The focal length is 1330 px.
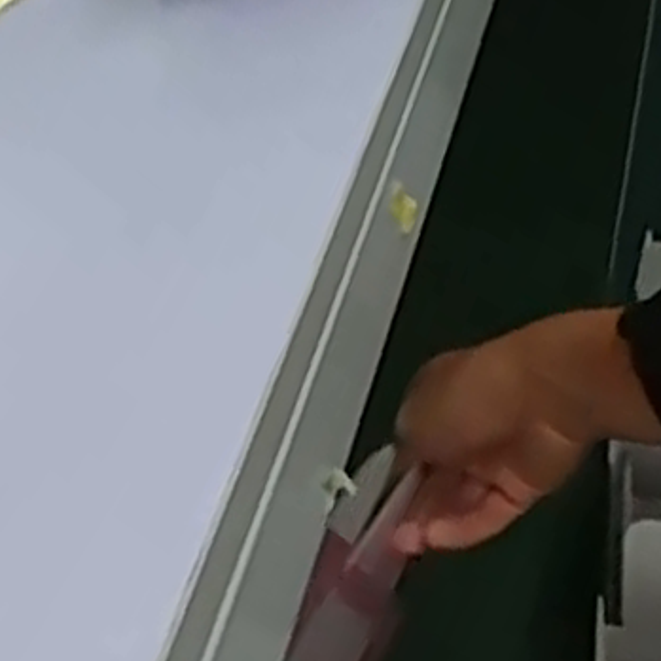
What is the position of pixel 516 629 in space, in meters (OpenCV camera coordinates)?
(0.095, 0.152, 0.684)

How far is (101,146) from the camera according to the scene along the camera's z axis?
1.212ft

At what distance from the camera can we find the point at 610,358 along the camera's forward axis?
0.48 m

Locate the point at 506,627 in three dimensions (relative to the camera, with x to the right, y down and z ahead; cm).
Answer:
(9.0, 15.1, 68.4)

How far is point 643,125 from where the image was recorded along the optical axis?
39.19 inches

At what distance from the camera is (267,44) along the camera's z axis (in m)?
0.40

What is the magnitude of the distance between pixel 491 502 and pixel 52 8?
28.4 cm

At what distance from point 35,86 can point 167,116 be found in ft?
0.14

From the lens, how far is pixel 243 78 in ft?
1.27

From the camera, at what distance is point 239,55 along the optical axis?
1.288ft

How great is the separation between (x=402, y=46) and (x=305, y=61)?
29 mm

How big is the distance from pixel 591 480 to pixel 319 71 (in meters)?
0.33

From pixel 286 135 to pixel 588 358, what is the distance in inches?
6.85

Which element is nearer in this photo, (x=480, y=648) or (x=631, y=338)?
(x=631, y=338)

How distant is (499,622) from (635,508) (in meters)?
0.12

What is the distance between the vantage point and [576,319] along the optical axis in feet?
1.65

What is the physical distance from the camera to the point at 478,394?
0.52m

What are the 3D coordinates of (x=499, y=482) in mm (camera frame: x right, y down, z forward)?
(73, 65, 572)

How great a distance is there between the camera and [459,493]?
0.58m
